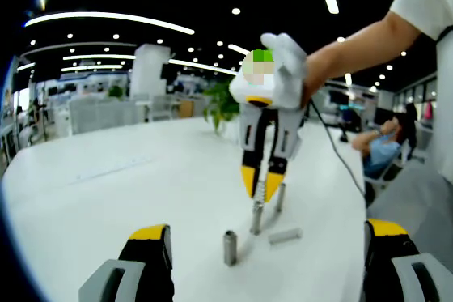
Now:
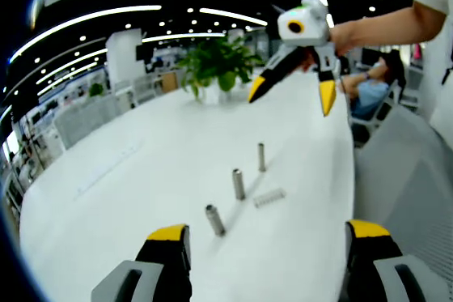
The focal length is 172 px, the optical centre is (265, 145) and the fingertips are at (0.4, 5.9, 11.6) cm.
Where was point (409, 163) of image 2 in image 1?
[421, 208]
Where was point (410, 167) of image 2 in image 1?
[422, 211]
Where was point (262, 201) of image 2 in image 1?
[277, 239]
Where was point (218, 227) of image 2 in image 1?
[231, 255]
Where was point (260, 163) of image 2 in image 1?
[278, 203]
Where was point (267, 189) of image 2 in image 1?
[283, 229]
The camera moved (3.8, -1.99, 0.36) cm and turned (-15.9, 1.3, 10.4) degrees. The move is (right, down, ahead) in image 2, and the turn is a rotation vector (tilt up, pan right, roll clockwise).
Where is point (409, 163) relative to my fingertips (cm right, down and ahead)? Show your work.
In image 1: (421, 208)
Lens distortion: too large to triangulate
Depth ≈ 20.2 cm
Right of the camera ≈ 23.1 cm
Down from the camera ≈ 2.9 cm
Offset = (right, down, depth) - fingertips = (23.1, 2.9, 20.2) - (0.4, 5.9, 11.6) = (22.7, -3.0, 8.6) cm
Is that point where the fingertips would close? no
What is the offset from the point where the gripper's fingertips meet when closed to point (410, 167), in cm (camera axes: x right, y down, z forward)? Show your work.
In image 1: (422, 211)
Lens distortion: too large to triangulate
Depth ≈ 19.7 cm
Right of the camera ≈ 22.8 cm
Down from the camera ≈ 3.4 cm
Offset = (right, down, depth) - fingertips = (22.8, 3.4, 19.7) - (0.4, 5.9, 11.6) = (22.4, -2.5, 8.1) cm
Is that point where the fingertips would close? no
